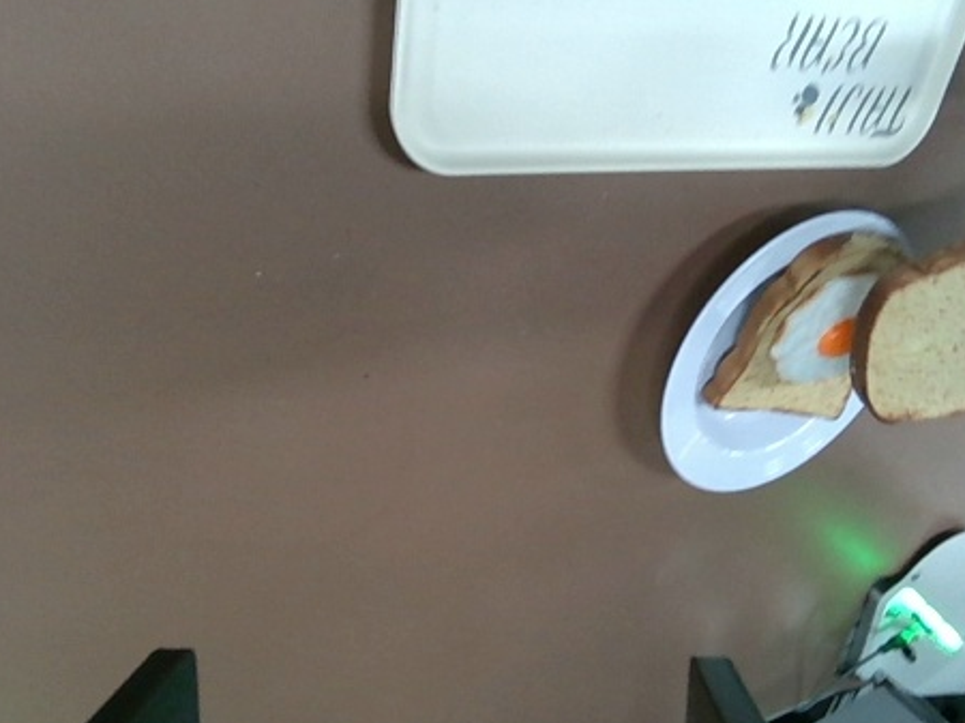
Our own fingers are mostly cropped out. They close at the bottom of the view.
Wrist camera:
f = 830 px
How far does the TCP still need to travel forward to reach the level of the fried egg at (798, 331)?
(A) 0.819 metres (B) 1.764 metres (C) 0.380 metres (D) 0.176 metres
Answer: (C) 0.380 metres
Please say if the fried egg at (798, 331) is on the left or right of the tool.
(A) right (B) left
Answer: (A) right
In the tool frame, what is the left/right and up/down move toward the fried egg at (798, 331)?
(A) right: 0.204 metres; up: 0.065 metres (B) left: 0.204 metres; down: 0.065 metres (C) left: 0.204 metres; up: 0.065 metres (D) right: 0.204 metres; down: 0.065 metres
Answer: (A) right: 0.204 metres; up: 0.065 metres
